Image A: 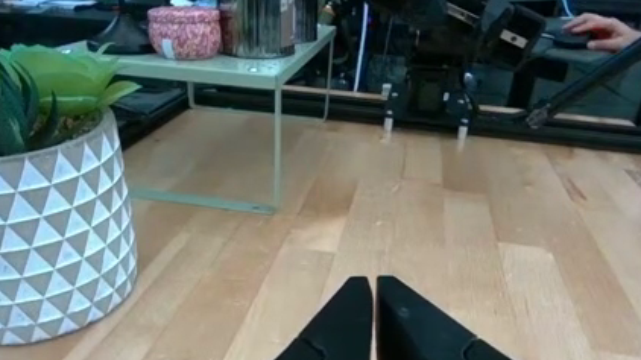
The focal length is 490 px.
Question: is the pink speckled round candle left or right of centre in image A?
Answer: Left.

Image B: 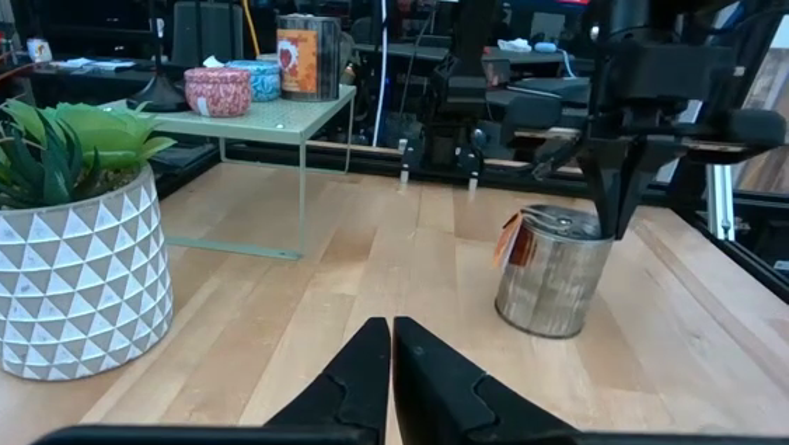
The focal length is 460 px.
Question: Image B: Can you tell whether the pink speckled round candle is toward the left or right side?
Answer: Left.

